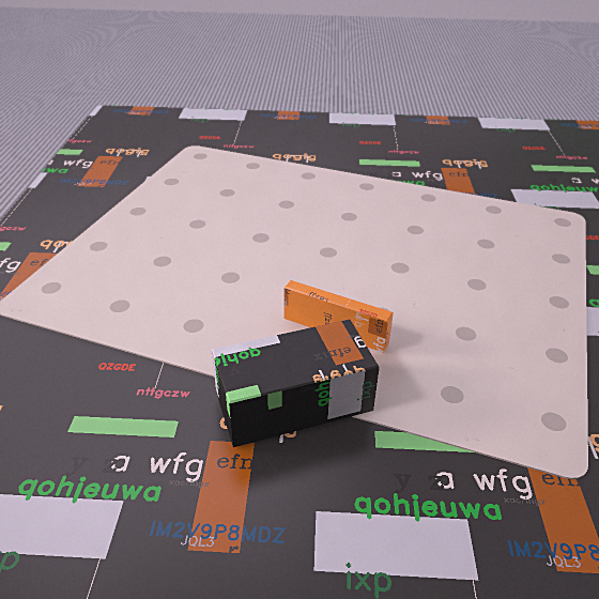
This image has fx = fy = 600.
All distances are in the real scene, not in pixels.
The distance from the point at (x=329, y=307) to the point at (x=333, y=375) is 2.8 inches.
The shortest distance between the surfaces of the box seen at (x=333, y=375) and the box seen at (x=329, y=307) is 0.7 inches.
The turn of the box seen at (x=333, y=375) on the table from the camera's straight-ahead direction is 71°.
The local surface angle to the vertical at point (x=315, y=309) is 0°.
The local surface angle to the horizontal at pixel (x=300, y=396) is 90°.
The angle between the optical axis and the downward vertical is 51°.
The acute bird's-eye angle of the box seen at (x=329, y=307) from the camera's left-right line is 27°.
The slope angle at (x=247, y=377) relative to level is 0°.
